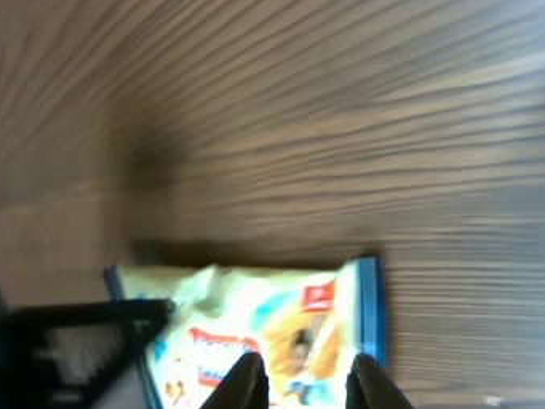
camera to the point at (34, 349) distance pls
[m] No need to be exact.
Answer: Roughly 0.25 m
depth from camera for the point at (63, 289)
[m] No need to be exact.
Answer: Roughly 0.51 m
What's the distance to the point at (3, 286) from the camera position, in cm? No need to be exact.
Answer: Roughly 59 cm
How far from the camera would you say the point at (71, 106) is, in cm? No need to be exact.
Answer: Roughly 39 cm
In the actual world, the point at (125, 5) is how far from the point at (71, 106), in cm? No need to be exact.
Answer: Roughly 10 cm
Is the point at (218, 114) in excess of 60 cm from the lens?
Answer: No
